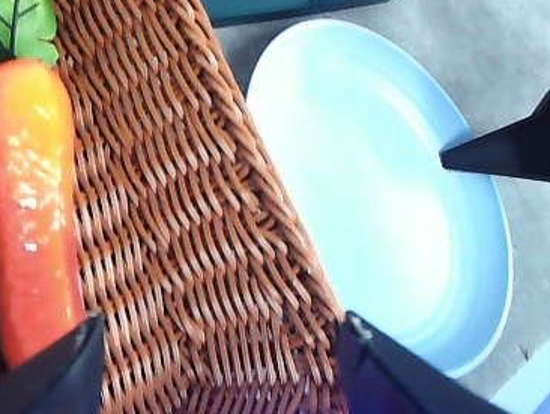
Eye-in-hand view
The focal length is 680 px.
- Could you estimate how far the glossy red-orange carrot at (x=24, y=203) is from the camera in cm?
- 21.6 cm
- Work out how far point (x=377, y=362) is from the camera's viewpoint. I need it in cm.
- 9.4 cm
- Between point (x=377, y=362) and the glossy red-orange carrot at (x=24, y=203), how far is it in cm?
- 15.6 cm
